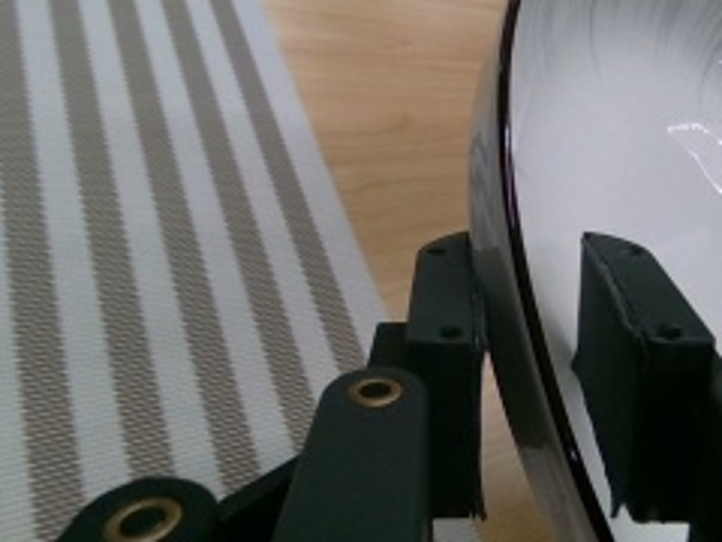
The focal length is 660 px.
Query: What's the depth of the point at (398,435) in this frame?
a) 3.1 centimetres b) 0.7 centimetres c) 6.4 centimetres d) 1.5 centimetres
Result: c) 6.4 centimetres
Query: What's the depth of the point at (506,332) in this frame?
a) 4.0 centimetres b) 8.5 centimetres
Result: b) 8.5 centimetres
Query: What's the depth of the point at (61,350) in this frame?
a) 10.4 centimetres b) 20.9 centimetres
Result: b) 20.9 centimetres
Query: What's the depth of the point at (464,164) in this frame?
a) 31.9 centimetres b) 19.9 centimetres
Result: a) 31.9 centimetres
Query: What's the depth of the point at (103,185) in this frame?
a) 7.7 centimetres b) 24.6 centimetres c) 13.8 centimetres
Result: b) 24.6 centimetres
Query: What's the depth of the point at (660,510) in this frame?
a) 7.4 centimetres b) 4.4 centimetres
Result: a) 7.4 centimetres
